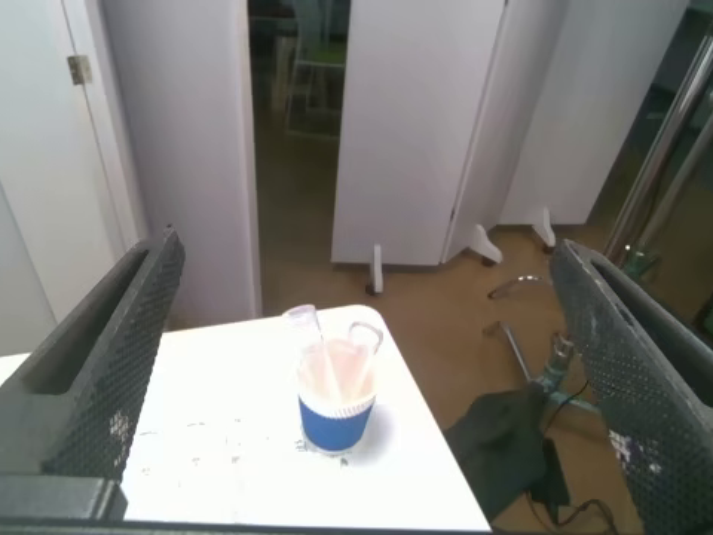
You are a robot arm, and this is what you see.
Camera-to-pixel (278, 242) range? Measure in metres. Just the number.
1.83
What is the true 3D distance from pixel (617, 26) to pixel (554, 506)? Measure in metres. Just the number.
1.42
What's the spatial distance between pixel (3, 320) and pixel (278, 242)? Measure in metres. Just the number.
0.91
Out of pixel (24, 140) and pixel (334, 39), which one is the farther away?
pixel (334, 39)
